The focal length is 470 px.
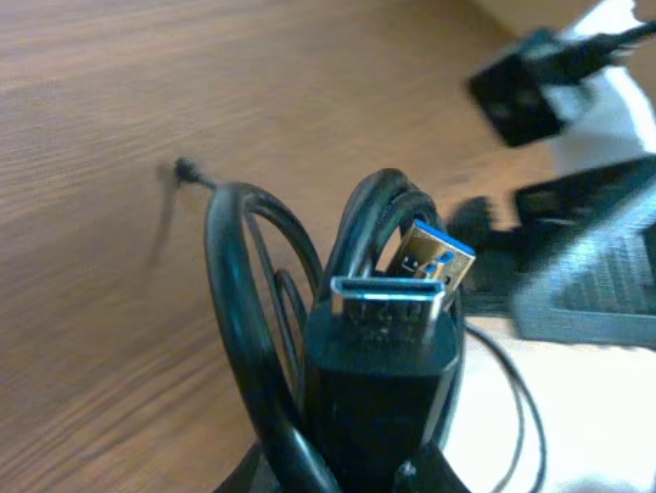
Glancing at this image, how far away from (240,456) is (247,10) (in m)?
0.47

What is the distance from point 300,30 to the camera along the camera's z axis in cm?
55.5

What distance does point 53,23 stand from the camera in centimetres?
42.1

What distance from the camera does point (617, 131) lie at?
19.6 centimetres

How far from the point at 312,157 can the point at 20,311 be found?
26.0 centimetres

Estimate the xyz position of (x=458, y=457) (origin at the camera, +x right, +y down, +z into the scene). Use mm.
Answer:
(94, 151, 328)

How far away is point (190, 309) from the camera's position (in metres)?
0.32

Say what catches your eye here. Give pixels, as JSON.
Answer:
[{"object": "USB plug", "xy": [419, 265]}]

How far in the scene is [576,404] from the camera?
1.285ft

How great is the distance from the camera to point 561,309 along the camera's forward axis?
0.14m

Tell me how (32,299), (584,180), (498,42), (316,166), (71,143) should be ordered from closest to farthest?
(584,180) < (32,299) < (71,143) < (316,166) < (498,42)

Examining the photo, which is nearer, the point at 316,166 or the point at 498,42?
the point at 316,166

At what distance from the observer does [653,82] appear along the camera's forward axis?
69.3 cm

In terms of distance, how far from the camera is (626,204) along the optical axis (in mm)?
138

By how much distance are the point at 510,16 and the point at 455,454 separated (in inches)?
29.47

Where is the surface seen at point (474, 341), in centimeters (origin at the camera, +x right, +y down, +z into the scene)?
(12.5, 8.1, 39.1)

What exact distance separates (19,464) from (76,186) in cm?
18.4

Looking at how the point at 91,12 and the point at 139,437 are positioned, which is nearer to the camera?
the point at 139,437
